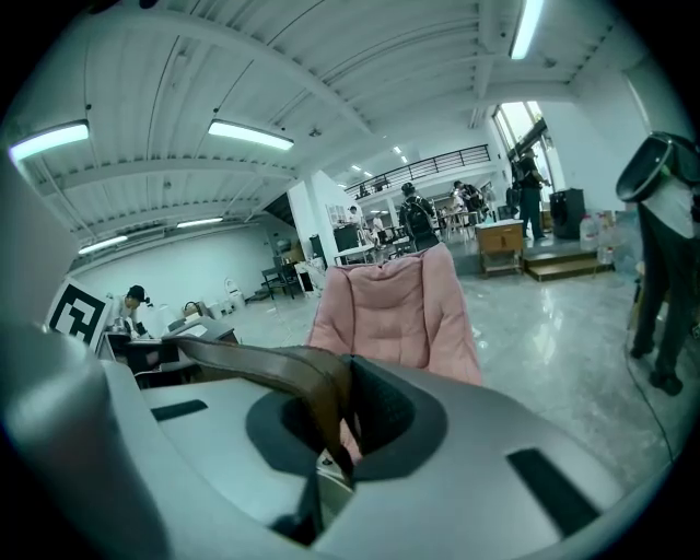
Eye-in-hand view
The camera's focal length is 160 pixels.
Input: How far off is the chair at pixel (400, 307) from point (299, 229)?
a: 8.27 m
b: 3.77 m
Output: b: 3.77 m
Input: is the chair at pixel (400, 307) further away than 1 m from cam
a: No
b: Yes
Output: a: No
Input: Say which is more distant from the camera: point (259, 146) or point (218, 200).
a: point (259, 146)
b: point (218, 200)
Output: b: point (218, 200)
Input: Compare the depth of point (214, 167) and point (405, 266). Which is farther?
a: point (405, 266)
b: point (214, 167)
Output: b: point (214, 167)
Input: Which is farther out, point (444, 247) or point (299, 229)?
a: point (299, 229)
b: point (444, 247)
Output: a: point (299, 229)
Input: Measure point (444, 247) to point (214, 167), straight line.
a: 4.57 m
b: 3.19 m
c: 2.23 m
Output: b: 3.19 m
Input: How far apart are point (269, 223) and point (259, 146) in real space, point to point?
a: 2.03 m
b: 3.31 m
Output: b: 3.31 m
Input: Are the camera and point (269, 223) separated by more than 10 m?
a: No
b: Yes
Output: a: No
